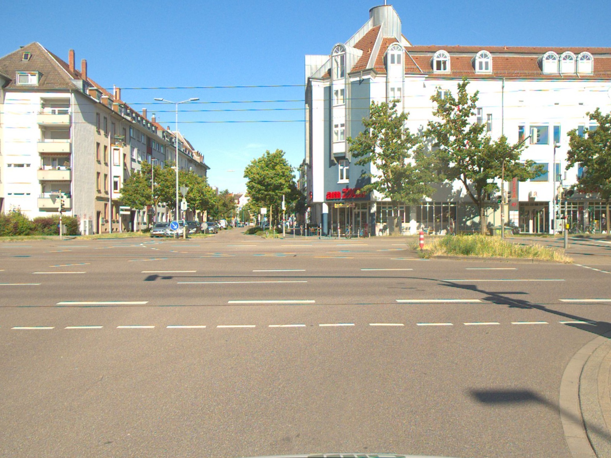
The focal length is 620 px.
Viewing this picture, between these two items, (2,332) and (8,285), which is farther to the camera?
(8,285)

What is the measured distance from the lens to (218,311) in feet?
32.9

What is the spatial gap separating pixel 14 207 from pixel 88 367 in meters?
62.4

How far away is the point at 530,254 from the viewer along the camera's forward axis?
64.1 feet

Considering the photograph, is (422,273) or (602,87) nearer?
(422,273)

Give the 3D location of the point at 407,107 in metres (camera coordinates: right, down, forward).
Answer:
(9.13, -10.44, 55.08)

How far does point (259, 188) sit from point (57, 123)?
71.3 feet

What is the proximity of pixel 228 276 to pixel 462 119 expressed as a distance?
39.3 metres

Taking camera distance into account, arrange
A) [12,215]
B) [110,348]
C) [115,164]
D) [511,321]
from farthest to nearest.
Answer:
[115,164], [12,215], [511,321], [110,348]

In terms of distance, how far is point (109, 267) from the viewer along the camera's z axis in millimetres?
18817

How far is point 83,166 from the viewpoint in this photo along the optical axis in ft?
215

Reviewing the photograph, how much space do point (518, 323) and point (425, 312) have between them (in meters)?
1.47

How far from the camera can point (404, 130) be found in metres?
45.1

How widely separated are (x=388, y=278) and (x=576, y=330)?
674 centimetres

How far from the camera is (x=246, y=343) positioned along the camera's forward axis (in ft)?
24.5

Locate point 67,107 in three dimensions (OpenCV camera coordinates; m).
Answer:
(-24.36, -11.87, 63.84)

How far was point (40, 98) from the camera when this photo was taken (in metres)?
62.4

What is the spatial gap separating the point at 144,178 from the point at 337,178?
28.3 meters

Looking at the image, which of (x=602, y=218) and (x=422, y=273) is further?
(x=602, y=218)

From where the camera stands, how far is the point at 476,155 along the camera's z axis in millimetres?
47790

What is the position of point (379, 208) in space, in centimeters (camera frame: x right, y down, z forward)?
(739, -198, 6169)

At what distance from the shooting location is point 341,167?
2211 inches

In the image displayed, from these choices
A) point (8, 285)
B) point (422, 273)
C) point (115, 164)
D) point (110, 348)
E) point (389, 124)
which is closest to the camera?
point (110, 348)
